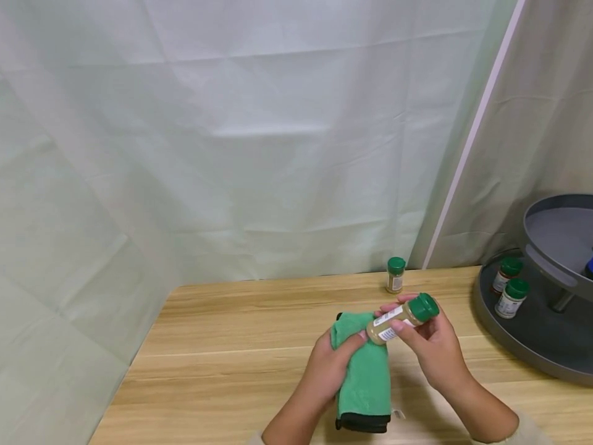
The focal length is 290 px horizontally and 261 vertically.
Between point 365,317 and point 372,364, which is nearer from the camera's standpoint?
point 372,364

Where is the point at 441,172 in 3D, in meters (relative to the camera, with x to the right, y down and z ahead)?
(0.274, -0.105, 0.516)

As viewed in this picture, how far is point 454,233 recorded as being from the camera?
57.8cm

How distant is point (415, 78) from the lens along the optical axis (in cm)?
40.8

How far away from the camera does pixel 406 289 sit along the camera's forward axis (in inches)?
24.87

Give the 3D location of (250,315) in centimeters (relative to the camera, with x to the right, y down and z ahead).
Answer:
(-9.7, 22.5, 65.8)

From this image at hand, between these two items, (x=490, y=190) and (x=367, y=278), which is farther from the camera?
(x=367, y=278)

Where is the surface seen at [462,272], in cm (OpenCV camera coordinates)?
(39.7, 13.3, 64.7)

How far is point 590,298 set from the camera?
1.136 feet

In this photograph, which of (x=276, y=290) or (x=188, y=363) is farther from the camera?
(x=276, y=290)

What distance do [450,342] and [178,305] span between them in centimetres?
58.7

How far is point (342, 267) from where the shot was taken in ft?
2.29

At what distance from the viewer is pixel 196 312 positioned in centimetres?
69.0

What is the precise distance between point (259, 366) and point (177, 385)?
14.4 centimetres

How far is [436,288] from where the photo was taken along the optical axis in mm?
621

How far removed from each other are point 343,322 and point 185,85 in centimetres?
42.1

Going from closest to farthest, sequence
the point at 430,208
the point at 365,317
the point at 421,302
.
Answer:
the point at 421,302 < the point at 365,317 < the point at 430,208

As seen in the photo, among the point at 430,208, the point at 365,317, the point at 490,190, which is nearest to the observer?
the point at 365,317

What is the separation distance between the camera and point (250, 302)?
689 millimetres

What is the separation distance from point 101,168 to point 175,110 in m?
0.19

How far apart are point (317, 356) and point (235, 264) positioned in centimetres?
35.8

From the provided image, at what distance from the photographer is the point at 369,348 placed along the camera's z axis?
39.2 cm

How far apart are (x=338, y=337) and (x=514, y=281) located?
35.3 cm
